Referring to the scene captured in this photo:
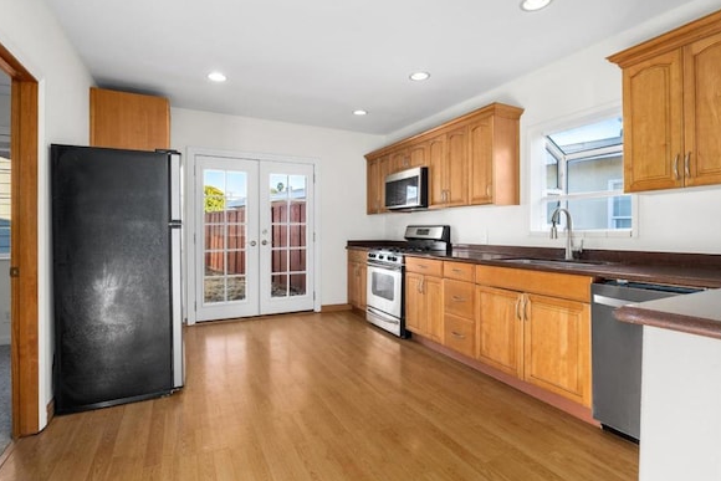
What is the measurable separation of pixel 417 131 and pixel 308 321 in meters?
2.82

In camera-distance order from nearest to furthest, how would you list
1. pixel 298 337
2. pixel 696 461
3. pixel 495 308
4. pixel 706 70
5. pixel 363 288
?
pixel 696 461
pixel 706 70
pixel 495 308
pixel 298 337
pixel 363 288

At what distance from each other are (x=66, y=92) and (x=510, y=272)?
3.43m

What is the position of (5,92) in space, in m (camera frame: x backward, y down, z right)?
(-3.62, -1.45, -3.48)

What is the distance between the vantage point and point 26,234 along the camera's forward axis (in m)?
2.12

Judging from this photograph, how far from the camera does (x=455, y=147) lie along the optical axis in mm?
3795

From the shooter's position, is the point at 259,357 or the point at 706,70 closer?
the point at 706,70

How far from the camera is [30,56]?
2016 millimetres

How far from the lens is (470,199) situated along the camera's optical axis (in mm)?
3611

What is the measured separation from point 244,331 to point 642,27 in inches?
173

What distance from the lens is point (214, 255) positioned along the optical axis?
4543 millimetres

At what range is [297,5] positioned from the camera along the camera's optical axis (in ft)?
7.47

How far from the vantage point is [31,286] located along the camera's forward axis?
2.14m

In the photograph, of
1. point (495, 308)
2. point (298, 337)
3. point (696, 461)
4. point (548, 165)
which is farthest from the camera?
point (298, 337)

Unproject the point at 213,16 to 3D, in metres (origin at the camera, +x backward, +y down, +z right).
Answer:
(-2.40, -1.47, -0.96)

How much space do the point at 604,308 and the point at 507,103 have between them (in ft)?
7.23

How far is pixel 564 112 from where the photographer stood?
3.00 meters

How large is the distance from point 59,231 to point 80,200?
0.74ft

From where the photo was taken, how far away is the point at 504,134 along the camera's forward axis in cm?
335

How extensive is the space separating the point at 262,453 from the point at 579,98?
10.8ft

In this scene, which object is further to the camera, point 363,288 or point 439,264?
point 363,288

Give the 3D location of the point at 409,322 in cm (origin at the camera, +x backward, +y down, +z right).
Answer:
(-386, 85, 51)

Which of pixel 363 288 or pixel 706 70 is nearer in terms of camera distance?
pixel 706 70
